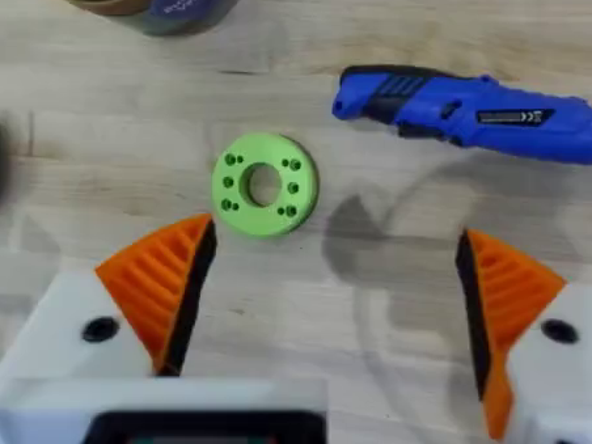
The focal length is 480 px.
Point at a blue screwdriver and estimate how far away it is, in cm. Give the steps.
Location: (472, 111)
Endpoints: (488, 148), (498, 82)
Apparent size = √((498 − 488)² + (148 − 82)²) = 67 px
True size ≈ 4.9 cm
Distance = focal length × true size ÷ apparent size = 480 × 4.9 ÷ 67 = 35.1 cm
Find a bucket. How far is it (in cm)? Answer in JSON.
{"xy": [163, 3], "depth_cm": 36.7}
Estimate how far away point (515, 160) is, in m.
0.38
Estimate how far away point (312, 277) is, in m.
0.41
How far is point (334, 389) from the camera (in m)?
0.41
